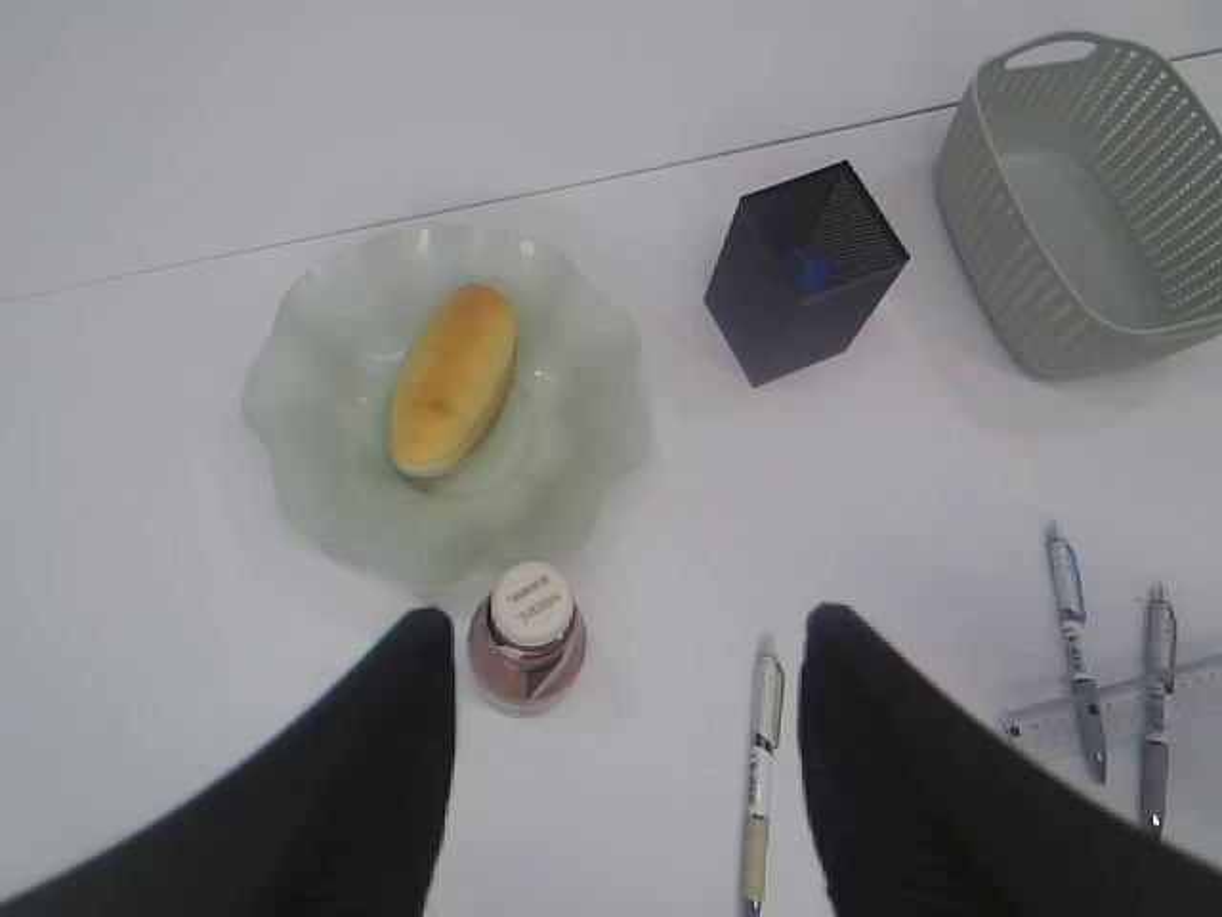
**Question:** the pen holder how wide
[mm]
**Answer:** Somewhere near 122 mm.

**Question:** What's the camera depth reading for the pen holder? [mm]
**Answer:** 580 mm or so.

